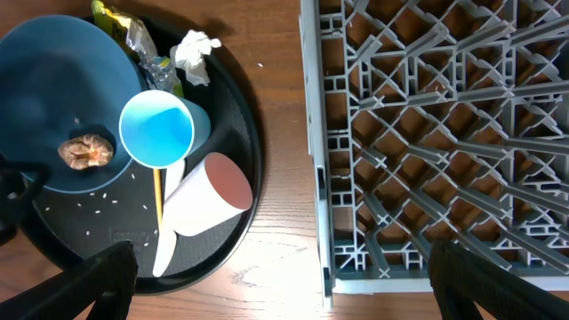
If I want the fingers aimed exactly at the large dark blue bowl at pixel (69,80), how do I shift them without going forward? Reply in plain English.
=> Go 0.275m to the left and 0.010m up.
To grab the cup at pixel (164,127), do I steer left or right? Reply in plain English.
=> I'd say left.
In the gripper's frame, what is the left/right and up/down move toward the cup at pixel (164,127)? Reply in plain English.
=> Move the gripper 0.141m to the left and 0.038m down.
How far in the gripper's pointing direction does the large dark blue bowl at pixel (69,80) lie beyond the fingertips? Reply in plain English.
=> 0.303m ahead.
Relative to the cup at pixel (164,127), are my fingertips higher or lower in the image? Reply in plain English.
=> In the image, the fingertips appear lower than the cup at pixel (164,127).
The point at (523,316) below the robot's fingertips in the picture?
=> Yes.
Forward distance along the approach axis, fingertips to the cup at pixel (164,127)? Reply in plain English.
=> The cup at pixel (164,127): 0.255m.
